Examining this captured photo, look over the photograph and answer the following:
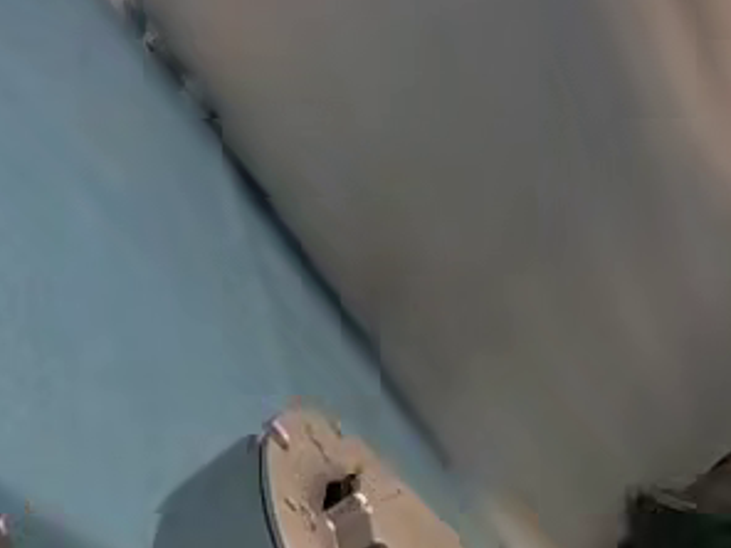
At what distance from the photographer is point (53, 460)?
22.8 cm

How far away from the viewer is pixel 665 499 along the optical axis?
0.344ft

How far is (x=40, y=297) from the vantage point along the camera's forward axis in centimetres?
27.2

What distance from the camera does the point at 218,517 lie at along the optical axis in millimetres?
159

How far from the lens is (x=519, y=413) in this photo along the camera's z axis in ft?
2.804

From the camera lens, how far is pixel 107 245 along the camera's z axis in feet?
1.146

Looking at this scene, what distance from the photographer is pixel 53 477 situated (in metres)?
0.223

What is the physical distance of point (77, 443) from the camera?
246 mm

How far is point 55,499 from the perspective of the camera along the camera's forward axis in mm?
218
